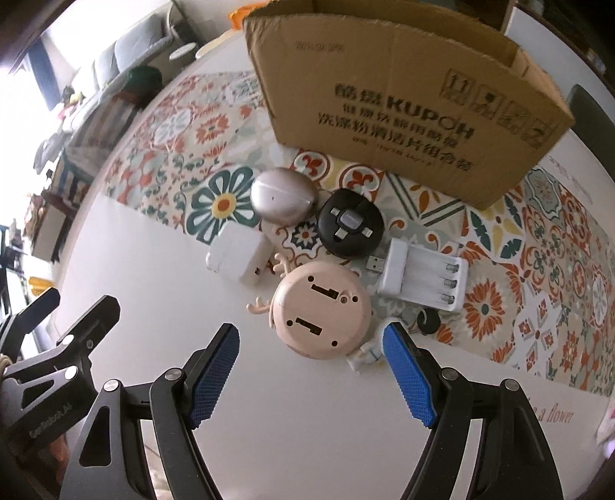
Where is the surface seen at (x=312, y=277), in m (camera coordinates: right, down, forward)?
(0.001, 0.008, 0.159)

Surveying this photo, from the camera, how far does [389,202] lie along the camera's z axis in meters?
0.206

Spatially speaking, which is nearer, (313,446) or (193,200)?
(313,446)

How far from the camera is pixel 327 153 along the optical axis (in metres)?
0.218

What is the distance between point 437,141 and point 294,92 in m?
0.115

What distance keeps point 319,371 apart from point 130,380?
0.219m

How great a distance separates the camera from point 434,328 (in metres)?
0.171

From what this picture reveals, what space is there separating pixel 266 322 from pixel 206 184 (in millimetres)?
162

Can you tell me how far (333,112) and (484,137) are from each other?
0.383 ft

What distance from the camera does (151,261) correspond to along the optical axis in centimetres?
21.8

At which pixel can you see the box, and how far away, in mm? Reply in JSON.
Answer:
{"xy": [403, 103], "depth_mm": 123}

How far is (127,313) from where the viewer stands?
0.208m

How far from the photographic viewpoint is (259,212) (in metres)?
0.194

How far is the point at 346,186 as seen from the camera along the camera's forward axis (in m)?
0.214

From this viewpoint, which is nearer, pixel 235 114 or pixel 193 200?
pixel 193 200

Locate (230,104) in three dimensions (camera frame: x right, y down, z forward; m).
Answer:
(-0.115, -0.229, 0.267)

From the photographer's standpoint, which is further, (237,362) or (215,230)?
(215,230)

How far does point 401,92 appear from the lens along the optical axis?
11.5 cm
